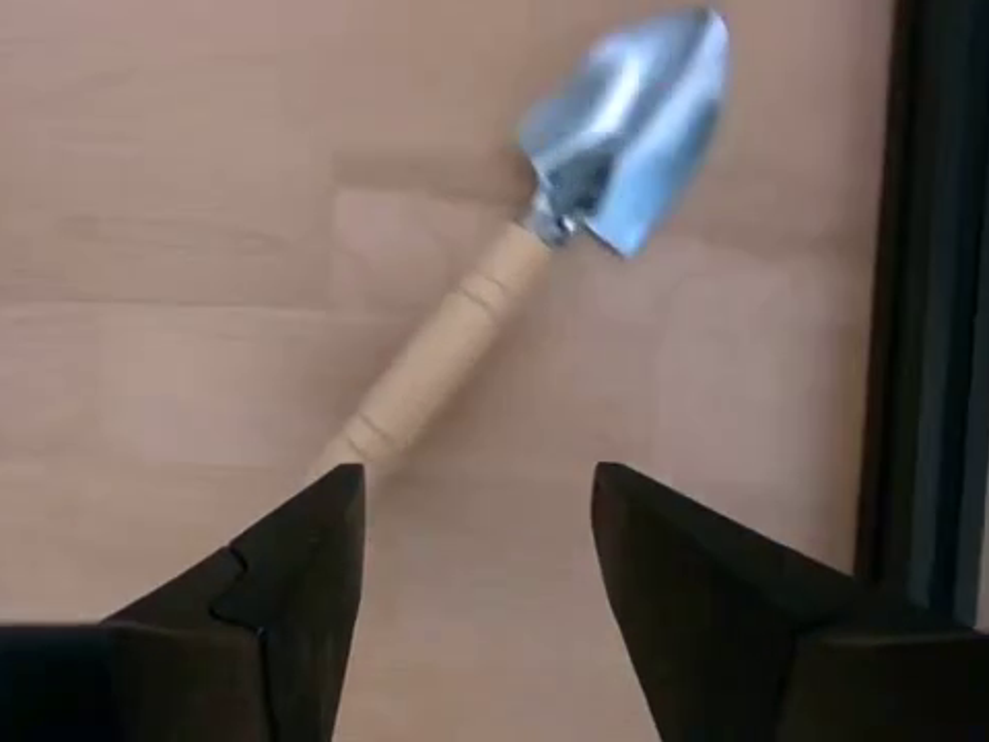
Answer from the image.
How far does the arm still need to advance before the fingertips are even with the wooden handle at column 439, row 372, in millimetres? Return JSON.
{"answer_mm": 83}
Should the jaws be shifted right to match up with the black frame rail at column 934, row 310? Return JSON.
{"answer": true}
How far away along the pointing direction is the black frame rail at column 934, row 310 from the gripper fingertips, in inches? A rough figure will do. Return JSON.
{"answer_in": 3}
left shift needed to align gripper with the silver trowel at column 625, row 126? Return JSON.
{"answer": false}
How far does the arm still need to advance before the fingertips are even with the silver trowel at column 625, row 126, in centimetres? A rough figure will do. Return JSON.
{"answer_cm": 10}
